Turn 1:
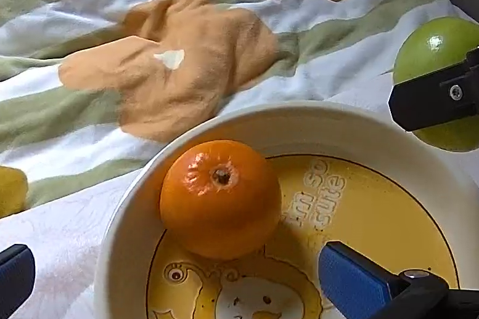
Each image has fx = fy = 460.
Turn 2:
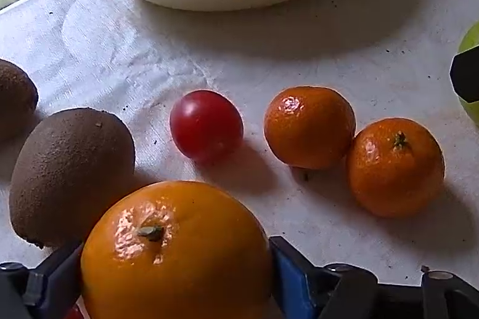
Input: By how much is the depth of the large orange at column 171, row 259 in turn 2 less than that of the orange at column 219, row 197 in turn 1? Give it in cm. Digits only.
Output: 9
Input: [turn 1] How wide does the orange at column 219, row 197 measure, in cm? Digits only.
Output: 6
